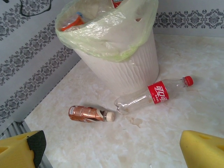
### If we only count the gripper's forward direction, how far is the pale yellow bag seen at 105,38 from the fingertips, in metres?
0.233 m

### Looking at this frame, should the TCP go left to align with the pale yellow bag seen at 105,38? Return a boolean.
true

